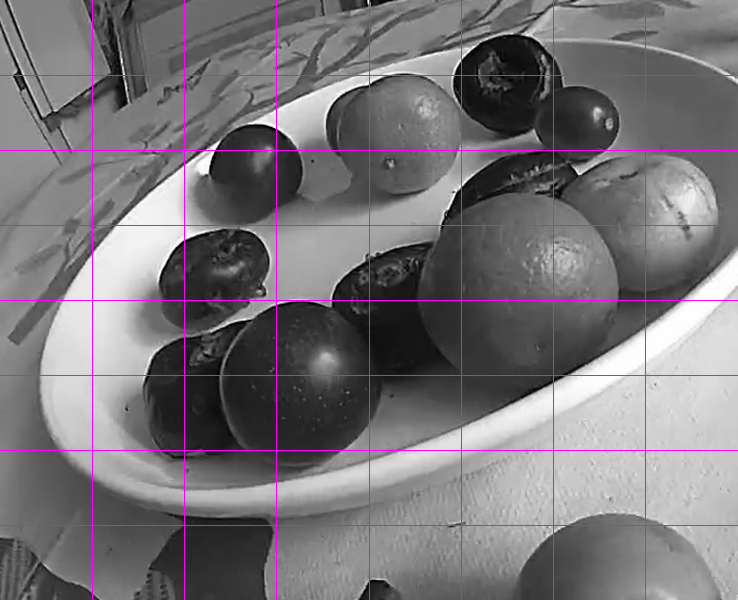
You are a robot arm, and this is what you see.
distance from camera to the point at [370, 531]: 16 centimetres
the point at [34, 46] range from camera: 133 centimetres
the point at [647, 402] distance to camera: 16 centimetres
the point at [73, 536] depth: 21 centimetres
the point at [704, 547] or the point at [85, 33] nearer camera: the point at [704, 547]
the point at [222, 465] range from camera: 18 centimetres
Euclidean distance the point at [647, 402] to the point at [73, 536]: 18 centimetres
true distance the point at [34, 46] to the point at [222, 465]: 150 centimetres
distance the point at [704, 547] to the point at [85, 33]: 166 centimetres
